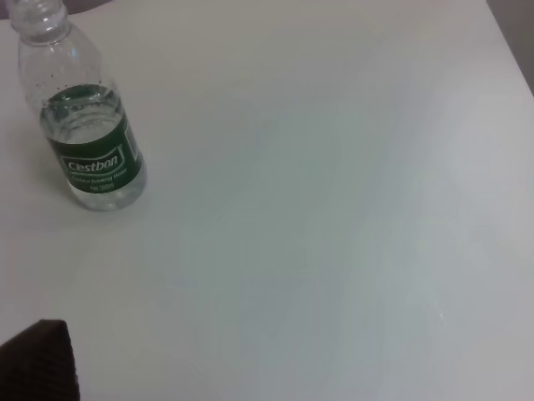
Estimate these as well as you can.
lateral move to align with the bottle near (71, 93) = left 151 millimetres
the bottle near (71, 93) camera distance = 372 millimetres
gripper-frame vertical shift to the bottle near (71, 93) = up 13 millimetres
